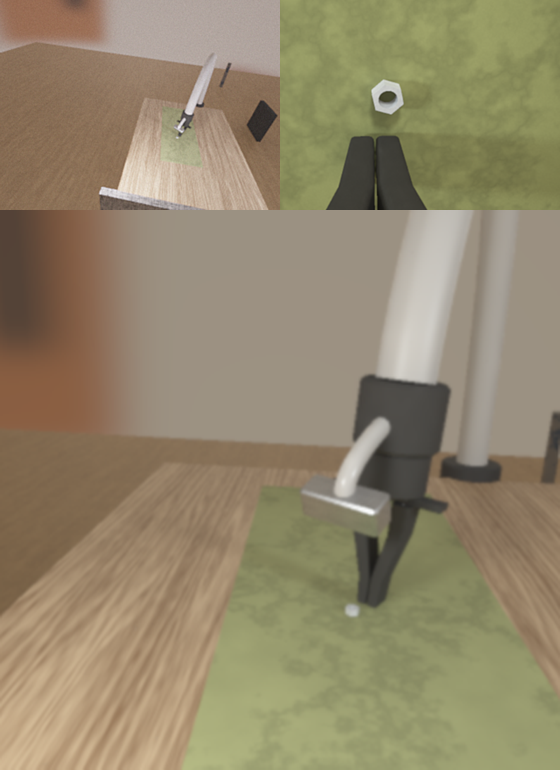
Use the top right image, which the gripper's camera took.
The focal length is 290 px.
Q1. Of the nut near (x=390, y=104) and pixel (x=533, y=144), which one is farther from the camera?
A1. Pixel (x=533, y=144).

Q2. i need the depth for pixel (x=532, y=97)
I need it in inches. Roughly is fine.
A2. Approx. 4 inches.

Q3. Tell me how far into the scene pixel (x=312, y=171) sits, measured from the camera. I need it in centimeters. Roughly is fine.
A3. Approx. 11 centimeters.

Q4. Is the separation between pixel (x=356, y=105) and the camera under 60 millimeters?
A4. No.

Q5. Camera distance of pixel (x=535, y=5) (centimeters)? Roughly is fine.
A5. Approx. 10 centimeters.

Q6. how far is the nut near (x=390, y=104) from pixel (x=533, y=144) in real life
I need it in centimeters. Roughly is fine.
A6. Approx. 6 centimeters.

